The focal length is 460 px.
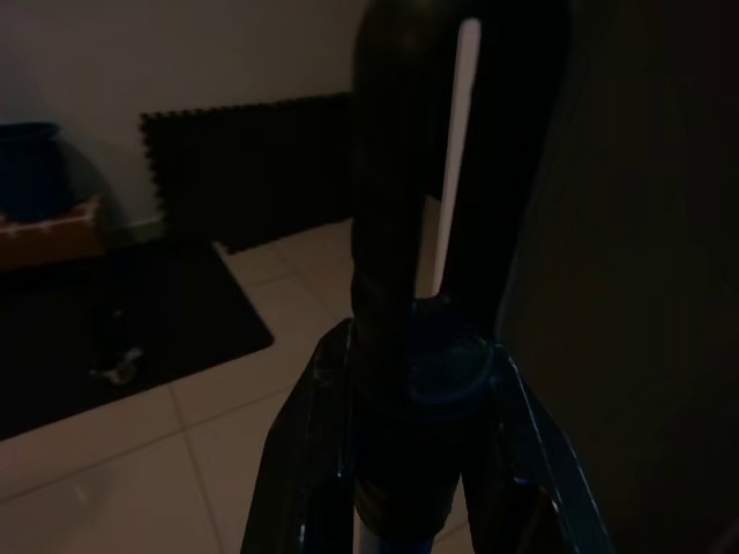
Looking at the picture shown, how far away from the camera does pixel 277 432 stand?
2.82 inches

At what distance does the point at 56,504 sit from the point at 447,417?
1024mm

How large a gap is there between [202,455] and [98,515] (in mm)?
192

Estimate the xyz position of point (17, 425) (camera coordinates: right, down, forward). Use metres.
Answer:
(-0.714, 0.304, 0.928)

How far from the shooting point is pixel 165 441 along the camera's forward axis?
3.009ft

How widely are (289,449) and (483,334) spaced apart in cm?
3.4

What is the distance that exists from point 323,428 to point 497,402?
26mm

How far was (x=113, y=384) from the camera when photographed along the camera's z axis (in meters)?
1.02

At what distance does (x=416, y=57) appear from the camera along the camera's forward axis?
63 mm

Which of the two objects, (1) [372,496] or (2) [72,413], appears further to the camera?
(2) [72,413]

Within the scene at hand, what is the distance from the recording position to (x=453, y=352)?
7.0 centimetres

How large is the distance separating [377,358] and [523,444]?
24 millimetres

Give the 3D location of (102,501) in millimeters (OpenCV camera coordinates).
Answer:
(-485, 409, 827)

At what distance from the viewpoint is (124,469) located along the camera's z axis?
34.31 inches

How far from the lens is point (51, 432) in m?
0.92

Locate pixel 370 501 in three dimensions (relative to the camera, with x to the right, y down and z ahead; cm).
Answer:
(0.0, 4.1, 8.4)

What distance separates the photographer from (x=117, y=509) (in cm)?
81.9

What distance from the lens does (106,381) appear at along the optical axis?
1.03m
